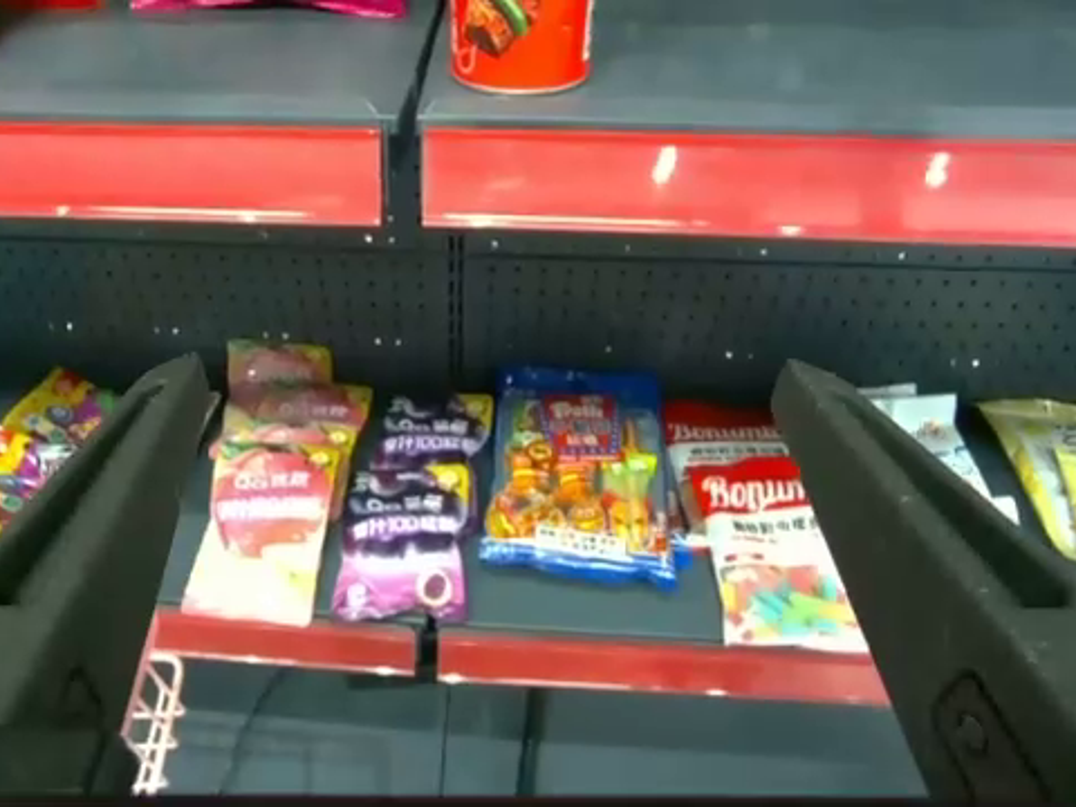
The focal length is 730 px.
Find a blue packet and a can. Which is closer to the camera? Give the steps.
Blue packet: pixel (579, 525), depth ≈ 61.2 cm
Can: pixel (518, 36), depth ≈ 31.0 cm
Compare the depths: 31.0 < 61.2
Answer: can
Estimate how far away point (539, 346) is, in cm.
74.1
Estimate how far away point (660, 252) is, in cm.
65.6
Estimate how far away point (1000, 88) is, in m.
0.30
